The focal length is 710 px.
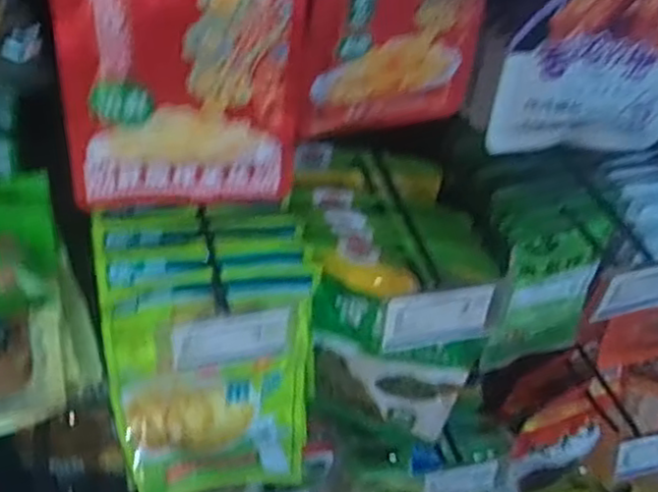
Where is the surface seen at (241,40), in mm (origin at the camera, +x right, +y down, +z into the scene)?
(-41, -95, 327)

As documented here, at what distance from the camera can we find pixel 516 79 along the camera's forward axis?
447mm

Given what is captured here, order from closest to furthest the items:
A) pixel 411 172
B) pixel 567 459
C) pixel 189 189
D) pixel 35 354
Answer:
pixel 189 189 < pixel 35 354 < pixel 411 172 < pixel 567 459

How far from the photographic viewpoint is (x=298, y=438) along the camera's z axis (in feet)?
1.767

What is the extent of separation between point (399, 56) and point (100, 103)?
0.550 feet

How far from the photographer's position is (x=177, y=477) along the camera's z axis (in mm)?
507

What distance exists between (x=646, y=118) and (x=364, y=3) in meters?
0.223

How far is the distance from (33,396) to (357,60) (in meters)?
0.351

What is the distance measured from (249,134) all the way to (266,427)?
0.253 meters

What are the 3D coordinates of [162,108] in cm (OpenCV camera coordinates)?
(-8.1, -6.7, 34.2)

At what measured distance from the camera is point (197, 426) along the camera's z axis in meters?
0.492

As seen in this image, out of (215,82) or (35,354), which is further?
(35,354)

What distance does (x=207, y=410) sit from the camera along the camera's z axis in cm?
48.5

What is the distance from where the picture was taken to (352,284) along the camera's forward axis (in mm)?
499

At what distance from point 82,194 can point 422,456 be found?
1.433 feet

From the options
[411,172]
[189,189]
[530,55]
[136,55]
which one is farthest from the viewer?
[411,172]

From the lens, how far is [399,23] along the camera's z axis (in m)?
0.388

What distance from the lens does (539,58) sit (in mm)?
437

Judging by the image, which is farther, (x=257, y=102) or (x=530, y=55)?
(x=530, y=55)

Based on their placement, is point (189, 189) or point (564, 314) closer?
point (189, 189)

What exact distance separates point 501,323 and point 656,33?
0.241 metres

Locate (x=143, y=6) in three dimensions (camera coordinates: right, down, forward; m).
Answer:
(-0.082, -0.105, 0.309)

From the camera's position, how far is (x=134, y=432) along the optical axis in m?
0.482
